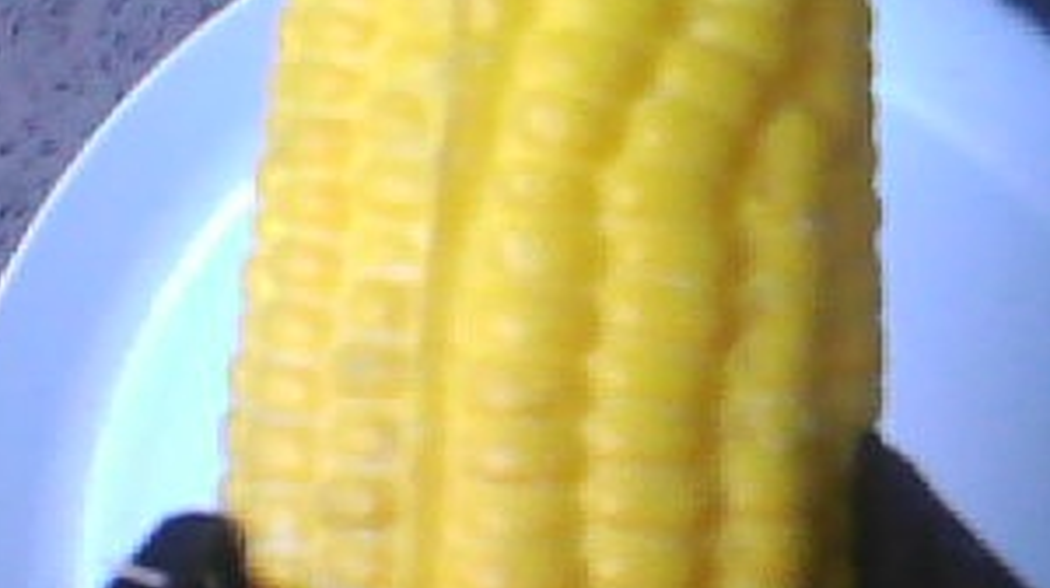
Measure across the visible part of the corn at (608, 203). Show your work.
Physical size ≈ 3.7 cm
Edge pixels: (260, 203), (873, 203)
Apparent size = 873 - 260 = 613 px
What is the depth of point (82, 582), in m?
0.247
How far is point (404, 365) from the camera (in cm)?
9.5
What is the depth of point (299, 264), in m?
0.101
